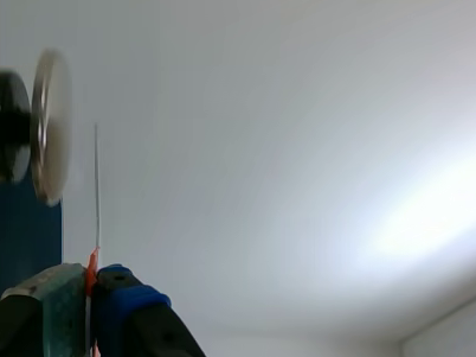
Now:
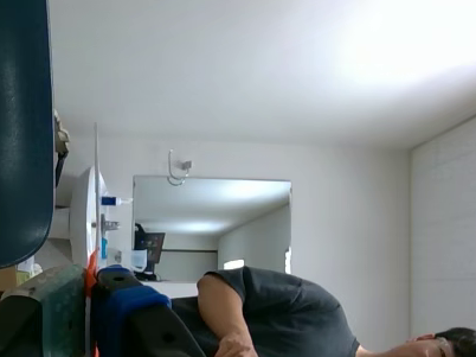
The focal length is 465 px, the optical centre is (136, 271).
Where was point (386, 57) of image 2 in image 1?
[360, 262]
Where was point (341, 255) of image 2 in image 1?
out of view
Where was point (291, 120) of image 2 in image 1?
[283, 316]
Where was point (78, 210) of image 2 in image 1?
out of view
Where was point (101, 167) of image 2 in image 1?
out of view
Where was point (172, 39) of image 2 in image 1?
[168, 248]
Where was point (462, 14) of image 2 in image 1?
[417, 230]
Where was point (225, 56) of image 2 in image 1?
[216, 262]
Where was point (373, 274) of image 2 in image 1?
out of view
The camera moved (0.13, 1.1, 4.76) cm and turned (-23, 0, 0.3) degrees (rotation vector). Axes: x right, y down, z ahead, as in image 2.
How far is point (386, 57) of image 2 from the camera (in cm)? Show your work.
In image 1: (360, 262)
Lens distortion: too large to triangulate
Estimated depth ≈ 174.6 cm
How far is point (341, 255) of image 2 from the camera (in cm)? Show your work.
In image 1: out of view, so can't triangulate
Estimated depth ≈ 261.6 cm
